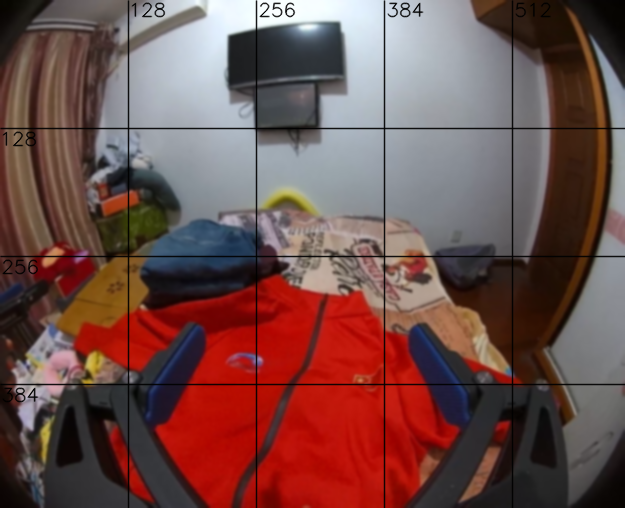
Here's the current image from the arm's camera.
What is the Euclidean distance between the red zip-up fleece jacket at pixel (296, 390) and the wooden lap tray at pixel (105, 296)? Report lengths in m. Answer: 0.79
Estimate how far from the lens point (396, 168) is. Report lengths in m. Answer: 1.40
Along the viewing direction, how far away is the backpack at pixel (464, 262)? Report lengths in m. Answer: 1.31
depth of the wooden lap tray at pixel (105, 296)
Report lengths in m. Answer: 0.64
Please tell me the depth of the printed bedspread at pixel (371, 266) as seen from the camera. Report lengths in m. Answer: 0.69
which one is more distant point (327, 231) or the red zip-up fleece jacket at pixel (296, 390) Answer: point (327, 231)
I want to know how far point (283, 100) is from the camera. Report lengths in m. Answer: 1.21
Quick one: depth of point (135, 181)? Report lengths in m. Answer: 1.28
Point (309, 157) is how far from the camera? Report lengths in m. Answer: 1.44
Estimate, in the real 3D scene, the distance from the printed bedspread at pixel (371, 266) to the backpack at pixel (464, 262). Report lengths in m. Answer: 1.03
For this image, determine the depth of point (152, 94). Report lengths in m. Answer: 1.25
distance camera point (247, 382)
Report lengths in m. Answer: 0.32
